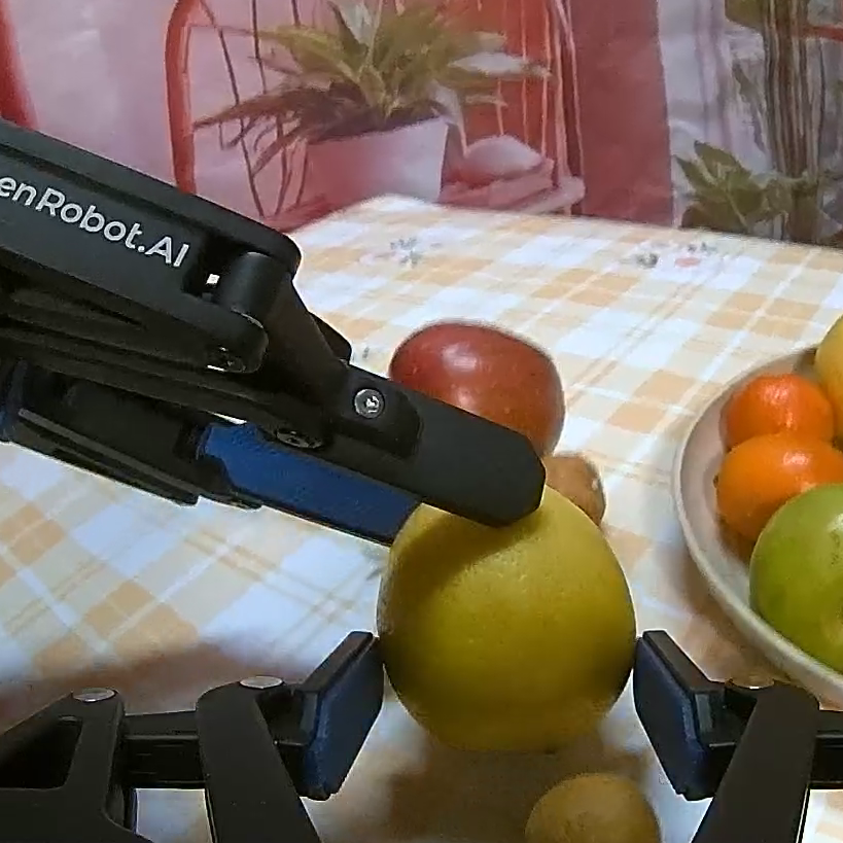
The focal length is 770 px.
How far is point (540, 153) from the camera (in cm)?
76.1
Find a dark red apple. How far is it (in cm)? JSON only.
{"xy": [489, 372], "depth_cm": 23.4}
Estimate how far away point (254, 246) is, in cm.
9.6
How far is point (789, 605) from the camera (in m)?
0.161
